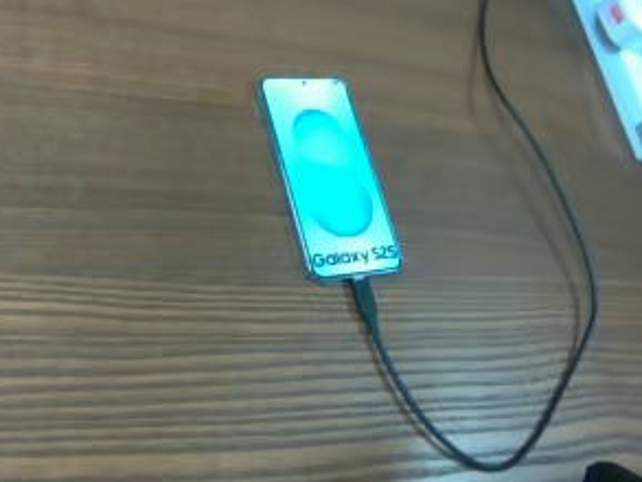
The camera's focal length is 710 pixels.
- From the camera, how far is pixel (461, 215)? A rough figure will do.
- approx. 21 in
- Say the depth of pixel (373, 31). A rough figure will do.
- approx. 22 in
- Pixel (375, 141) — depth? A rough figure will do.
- approx. 20 in
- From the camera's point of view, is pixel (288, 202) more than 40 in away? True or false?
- false
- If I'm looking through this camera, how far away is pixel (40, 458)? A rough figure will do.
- approx. 13 in
